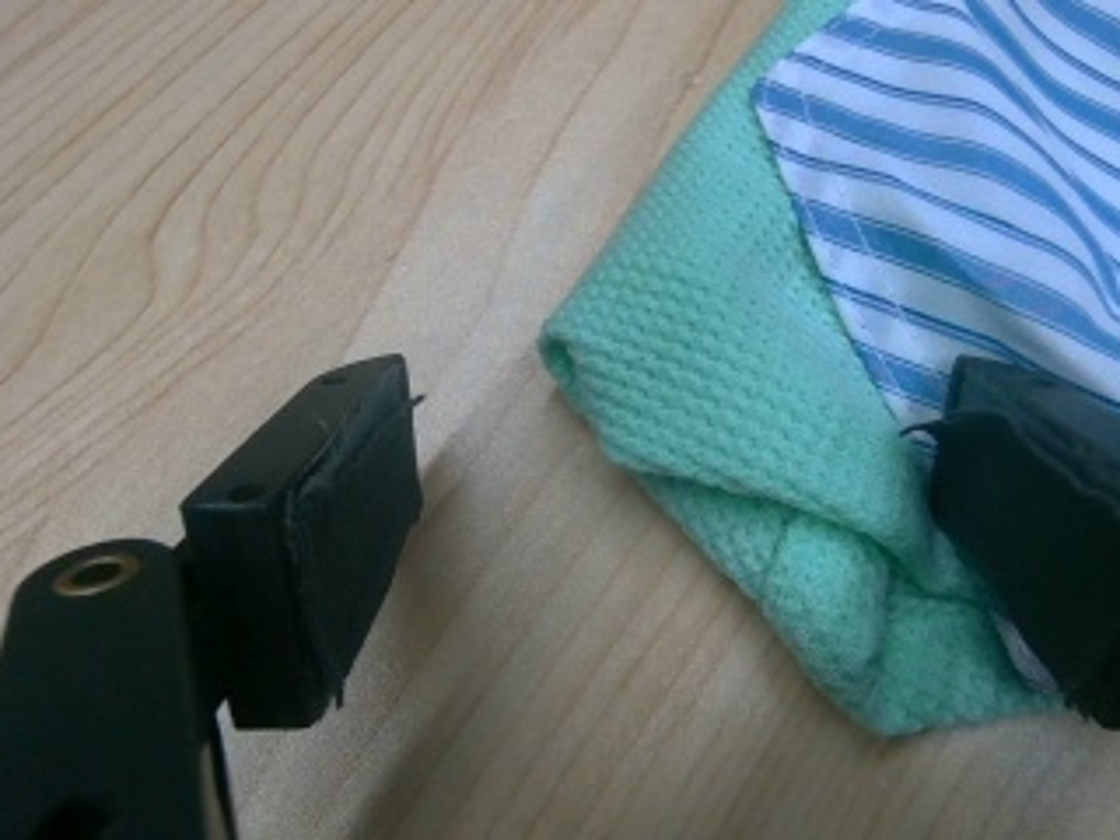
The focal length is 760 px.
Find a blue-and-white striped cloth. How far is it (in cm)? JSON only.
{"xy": [1069, 166], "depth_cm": 10.7}
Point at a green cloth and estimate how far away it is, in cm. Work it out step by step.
Pixel: (705, 365)
Opposite edges: (682, 140), (848, 711)
Size in the image = sqrt((848 - 682)^2 + (711 - 140)^2) = 595 px
Actual size ≈ 7.7 cm
Depth = focal length * actual size / size in the image = 760 * 7.7 / 595 = 9.8 cm
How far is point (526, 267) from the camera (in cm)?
12.0
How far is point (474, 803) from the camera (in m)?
0.089
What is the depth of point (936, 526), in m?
0.090
